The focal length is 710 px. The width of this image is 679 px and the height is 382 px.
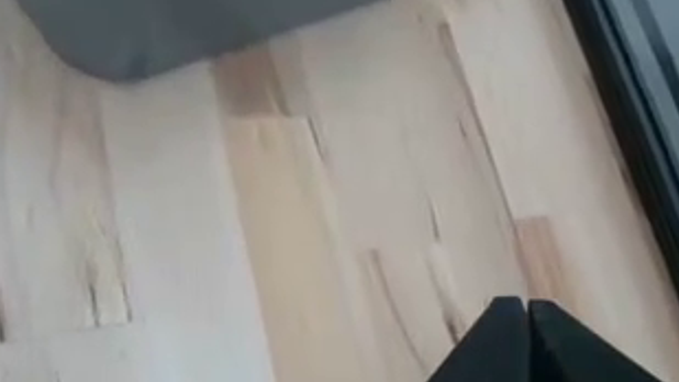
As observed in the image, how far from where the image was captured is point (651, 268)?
36.1cm

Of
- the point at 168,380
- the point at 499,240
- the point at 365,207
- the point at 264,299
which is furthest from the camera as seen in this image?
the point at 499,240

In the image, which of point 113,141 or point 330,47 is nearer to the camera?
point 113,141

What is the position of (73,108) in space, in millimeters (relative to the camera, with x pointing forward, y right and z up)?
(276, -94, 29)

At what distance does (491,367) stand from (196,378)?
191 millimetres

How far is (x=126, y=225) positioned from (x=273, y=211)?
0.054 metres

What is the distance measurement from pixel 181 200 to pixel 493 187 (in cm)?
14.6

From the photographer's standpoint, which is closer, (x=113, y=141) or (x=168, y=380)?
(x=168, y=380)

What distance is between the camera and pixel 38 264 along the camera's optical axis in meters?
0.249

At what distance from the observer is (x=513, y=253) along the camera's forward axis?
329mm

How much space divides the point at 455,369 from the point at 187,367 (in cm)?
19.1

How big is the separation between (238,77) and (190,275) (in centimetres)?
8.9

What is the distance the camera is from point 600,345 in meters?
0.081

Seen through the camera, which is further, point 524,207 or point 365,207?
point 524,207

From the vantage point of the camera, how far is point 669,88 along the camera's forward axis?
2.005m

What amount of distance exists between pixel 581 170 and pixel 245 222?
18.8cm

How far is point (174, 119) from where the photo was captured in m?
0.290

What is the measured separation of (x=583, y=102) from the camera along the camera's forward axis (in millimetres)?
394

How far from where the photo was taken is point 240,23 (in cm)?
29.1

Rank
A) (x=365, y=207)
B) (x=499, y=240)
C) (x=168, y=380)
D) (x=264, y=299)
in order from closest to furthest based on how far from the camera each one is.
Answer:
(x=168, y=380) < (x=264, y=299) < (x=365, y=207) < (x=499, y=240)

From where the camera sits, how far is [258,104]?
308mm

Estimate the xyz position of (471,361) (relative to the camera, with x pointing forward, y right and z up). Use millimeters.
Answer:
(79, 15, -19)

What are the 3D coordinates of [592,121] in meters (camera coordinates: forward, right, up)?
(0.391, 0.144, 0.040)
